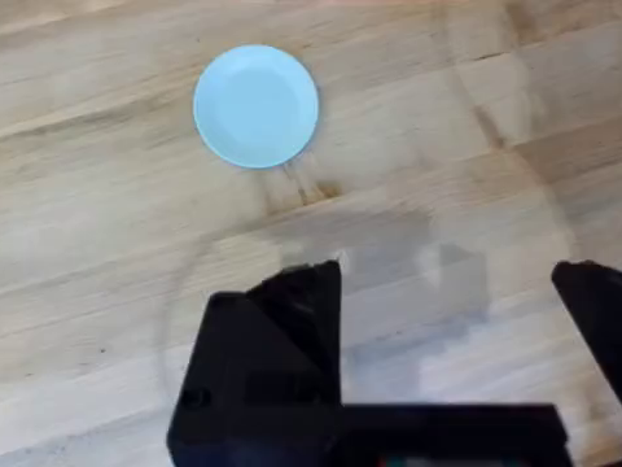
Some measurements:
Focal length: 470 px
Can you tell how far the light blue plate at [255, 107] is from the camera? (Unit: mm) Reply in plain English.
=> In this image, the depth of the light blue plate at [255, 107] is roughly 446 millimeters.
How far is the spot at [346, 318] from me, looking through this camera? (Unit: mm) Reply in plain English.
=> Measured from the camera, the spot at [346, 318] is 439 millimeters away.
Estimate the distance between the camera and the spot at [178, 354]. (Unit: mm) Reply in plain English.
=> The spot at [178, 354] lies at roughly 440 millimeters from the camera.
